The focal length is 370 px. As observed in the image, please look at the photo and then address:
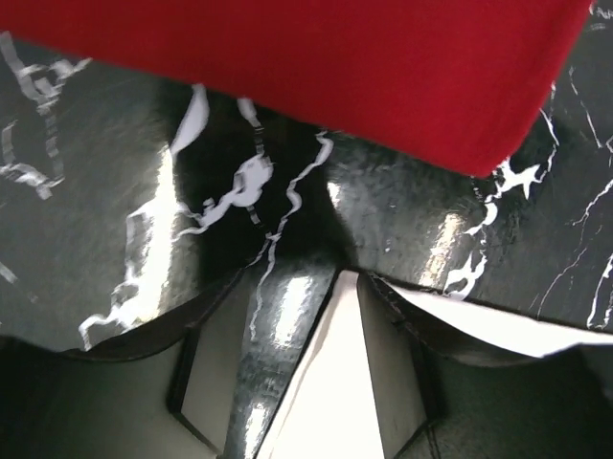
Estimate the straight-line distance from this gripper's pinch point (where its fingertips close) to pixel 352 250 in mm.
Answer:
25

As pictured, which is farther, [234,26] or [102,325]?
[102,325]

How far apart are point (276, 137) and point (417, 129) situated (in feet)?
0.163

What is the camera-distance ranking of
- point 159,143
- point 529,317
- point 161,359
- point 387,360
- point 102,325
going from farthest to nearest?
1. point 529,317
2. point 102,325
3. point 159,143
4. point 387,360
5. point 161,359

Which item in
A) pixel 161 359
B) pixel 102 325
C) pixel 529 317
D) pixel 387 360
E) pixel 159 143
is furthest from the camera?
pixel 529 317

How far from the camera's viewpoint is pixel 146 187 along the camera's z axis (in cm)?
13.5

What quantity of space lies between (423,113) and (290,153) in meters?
0.049

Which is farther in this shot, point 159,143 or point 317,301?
point 317,301

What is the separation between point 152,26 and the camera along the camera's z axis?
10.5 cm

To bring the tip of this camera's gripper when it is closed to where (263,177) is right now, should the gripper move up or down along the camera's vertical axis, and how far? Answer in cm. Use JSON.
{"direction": "up", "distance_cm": 4.0}

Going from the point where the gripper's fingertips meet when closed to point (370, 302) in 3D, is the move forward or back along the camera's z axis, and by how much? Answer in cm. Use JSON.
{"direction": "back", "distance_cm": 1.8}

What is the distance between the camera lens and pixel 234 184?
0.456ft

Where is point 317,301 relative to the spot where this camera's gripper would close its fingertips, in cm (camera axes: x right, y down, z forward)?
(0.6, 1.1, 1.3)

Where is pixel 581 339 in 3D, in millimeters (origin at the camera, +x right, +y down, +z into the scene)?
(145, 57, 195)

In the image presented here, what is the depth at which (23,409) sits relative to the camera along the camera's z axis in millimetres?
38

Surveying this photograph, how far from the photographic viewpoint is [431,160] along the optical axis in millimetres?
137

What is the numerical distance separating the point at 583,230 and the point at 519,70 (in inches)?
3.61

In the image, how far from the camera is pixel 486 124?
0.430 ft

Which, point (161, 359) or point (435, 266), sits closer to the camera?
point (161, 359)

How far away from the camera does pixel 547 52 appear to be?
125 millimetres

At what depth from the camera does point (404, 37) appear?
117 millimetres

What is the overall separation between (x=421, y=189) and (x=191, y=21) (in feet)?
0.334

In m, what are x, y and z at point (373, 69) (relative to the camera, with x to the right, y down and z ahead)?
(0.021, -0.052, 0.117)

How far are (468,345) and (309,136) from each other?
3.55 inches

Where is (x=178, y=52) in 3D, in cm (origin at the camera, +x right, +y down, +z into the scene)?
(-3.8, -5.3, 10.9)

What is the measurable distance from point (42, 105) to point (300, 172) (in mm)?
89

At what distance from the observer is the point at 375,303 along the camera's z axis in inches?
4.65
